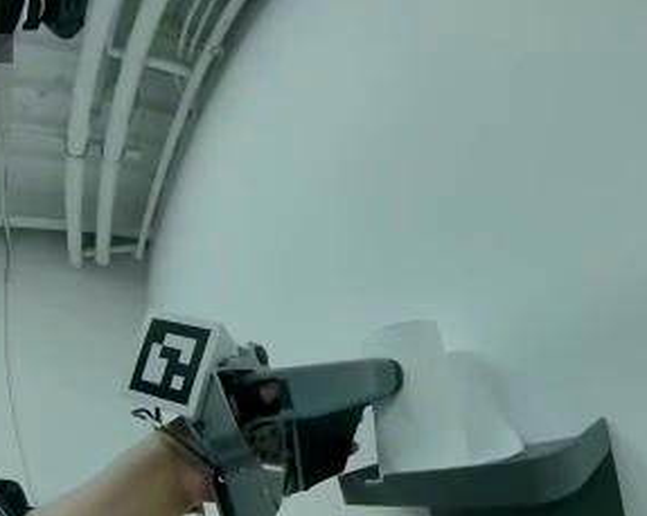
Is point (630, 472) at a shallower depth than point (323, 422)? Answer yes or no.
Yes
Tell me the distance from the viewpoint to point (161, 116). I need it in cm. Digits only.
194.5
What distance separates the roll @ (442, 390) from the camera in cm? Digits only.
20.0
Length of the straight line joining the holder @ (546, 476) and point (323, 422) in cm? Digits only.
19.1
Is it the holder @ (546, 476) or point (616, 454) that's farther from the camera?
point (616, 454)
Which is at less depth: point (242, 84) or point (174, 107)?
point (242, 84)
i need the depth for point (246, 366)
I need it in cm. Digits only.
23.5
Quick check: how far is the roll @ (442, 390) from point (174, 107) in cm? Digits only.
216.4
